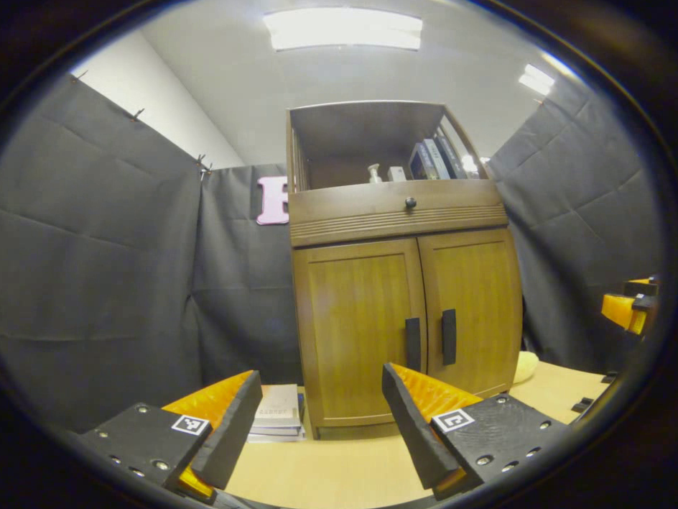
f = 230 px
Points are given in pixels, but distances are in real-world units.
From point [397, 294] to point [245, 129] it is 2.968 m.
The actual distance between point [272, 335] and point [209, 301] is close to 0.369 m.
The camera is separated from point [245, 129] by 2.358 m.
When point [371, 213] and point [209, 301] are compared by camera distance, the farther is point [209, 301].
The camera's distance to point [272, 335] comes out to 1.011 m.
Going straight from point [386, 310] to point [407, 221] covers 0.242 m.
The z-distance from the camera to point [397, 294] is 0.510 m.
